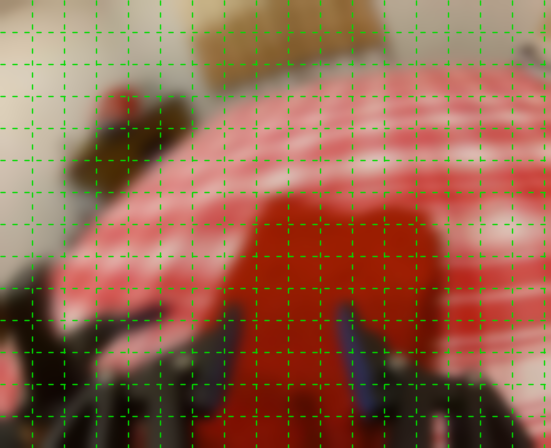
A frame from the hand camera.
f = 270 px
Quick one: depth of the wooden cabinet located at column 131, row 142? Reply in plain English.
In camera coordinates, the wooden cabinet located at column 131, row 142 has a depth of 181.1 cm.
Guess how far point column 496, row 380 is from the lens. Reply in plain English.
In camera coordinates, point column 496, row 380 has a depth of 12.0 cm.
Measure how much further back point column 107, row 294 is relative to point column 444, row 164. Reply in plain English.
Seen from the camera, point column 107, row 294 lies further off than point column 444, row 164 by about 7.4 cm.
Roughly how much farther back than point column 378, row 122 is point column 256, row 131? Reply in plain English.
The range offset of point column 256, row 131 beyond point column 378, row 122 is 24.6 cm.
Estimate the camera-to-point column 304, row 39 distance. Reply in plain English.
Looking through the camera, point column 304, row 39 is about 162.2 cm away.
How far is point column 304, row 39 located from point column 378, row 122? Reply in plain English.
A string stretched from point column 304, row 39 to point column 378, row 122 would measure 156.3 cm.
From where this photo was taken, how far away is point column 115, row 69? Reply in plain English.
Measured from the camera, point column 115, row 69 is 207.7 cm away.
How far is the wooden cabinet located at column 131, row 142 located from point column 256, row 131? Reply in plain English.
The vector from the wooden cabinet located at column 131, row 142 to point column 256, row 131 has a length of 152.0 cm.
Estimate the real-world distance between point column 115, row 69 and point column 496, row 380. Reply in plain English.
Point column 496, row 380 lies at a distance from point column 115, row 69 of about 317.0 cm.
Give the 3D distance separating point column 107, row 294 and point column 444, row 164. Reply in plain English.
The actual distance between point column 107, row 294 and point column 444, row 164 is close to 59.2 cm.
